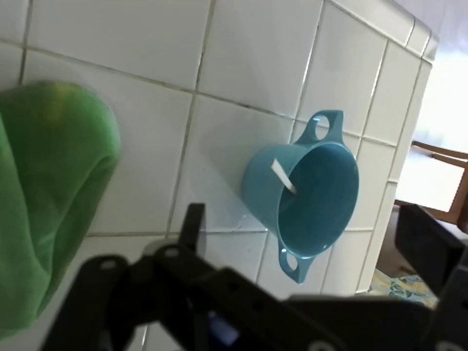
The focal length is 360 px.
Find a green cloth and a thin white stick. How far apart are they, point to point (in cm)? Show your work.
Green cloth: pixel (20, 144), depth: about 19.7 cm
Thin white stick: pixel (276, 166), depth: about 28.1 cm
Difference in the image plane: about 15.1 cm
Depth difference = 28.1 - 19.7 = 8.4 cm
Straight-line distance = sqrt(difference in the image plane^2 + depth difference^2) = sqrt(15.1^2 + 8.4^2) = 17.3 cm
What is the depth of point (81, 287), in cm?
9.7
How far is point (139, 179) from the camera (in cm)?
25.8
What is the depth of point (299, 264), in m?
0.289
